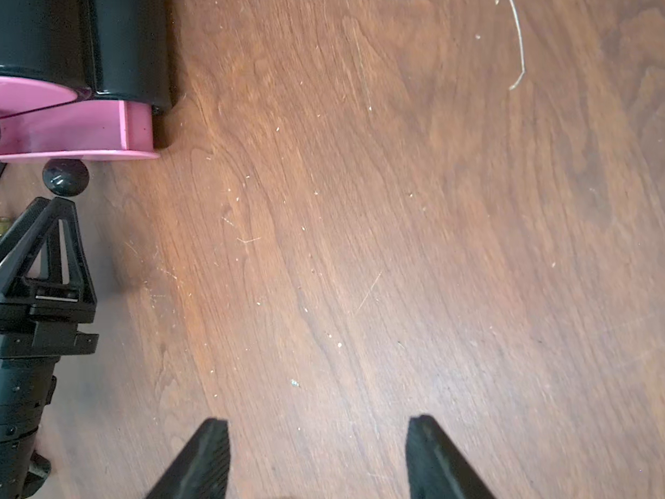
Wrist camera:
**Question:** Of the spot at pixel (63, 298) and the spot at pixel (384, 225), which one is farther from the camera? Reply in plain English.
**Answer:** Comparing how far the spot at pixel (384, 225) and the spot at pixel (63, 298) are from the camera, the farther is the spot at pixel (63, 298).

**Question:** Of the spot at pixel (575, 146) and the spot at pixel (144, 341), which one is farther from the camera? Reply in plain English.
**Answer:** Comparing how far the spot at pixel (144, 341) and the spot at pixel (575, 146) are from the camera, the farther is the spot at pixel (144, 341).

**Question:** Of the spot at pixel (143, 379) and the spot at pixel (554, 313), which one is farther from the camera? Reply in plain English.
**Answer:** Comparing how far the spot at pixel (554, 313) and the spot at pixel (143, 379) are from the camera, the farther is the spot at pixel (143, 379).

